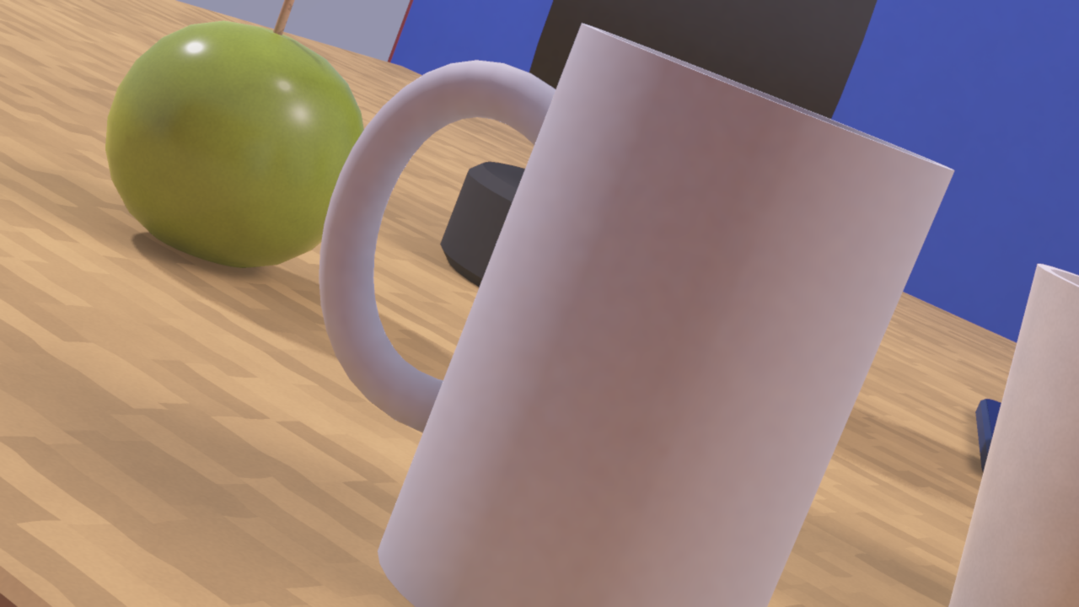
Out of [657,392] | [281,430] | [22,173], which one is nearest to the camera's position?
[657,392]

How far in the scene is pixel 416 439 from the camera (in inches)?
15.08

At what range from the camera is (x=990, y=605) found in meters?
0.378

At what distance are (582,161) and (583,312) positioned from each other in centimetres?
2.3

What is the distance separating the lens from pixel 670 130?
0.267m

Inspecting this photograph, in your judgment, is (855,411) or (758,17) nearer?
(758,17)

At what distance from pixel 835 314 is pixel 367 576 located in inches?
3.43

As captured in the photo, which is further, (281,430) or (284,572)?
(281,430)

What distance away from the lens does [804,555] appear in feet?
1.356

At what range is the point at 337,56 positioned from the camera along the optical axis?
4.164 ft

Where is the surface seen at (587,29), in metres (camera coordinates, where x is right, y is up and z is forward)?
(0.008, 0.044, 0.285)

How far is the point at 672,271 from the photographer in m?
0.268

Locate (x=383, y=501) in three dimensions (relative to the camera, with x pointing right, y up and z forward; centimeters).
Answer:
(-2.9, -3.7, 33.4)

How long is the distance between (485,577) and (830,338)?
2.57 inches

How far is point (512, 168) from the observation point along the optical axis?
64.2 cm

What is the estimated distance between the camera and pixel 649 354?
10.61 inches

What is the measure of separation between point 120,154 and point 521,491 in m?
0.214

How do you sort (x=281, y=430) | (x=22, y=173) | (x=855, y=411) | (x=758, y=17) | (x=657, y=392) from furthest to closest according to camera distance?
(x=855, y=411) > (x=758, y=17) > (x=22, y=173) > (x=281, y=430) > (x=657, y=392)

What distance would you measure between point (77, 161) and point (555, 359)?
0.302 meters

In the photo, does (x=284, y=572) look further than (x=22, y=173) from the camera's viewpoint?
No

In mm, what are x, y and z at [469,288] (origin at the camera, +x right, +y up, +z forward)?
(-23, 5, 582)

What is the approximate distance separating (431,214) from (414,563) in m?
0.426

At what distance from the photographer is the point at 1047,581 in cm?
36.6
